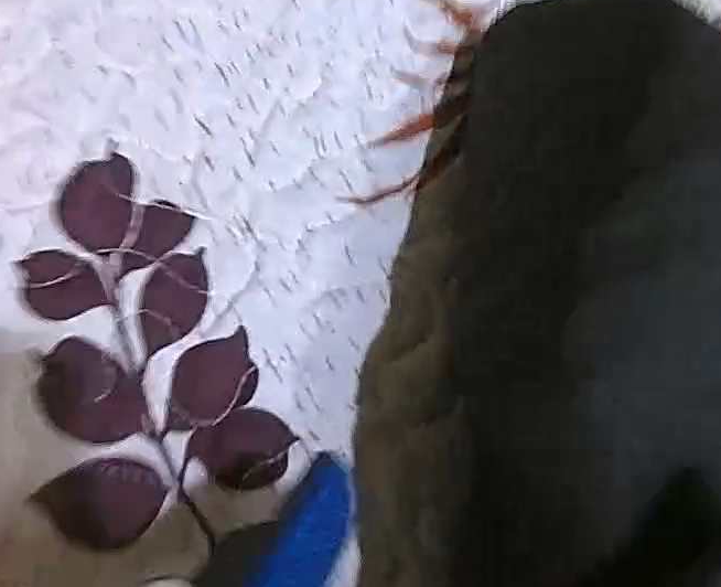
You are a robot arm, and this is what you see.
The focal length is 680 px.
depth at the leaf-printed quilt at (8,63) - 15cm
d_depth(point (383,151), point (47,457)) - 6cm
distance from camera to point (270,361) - 15cm
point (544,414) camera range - 12cm
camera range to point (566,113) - 15cm
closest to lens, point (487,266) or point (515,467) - point (515,467)
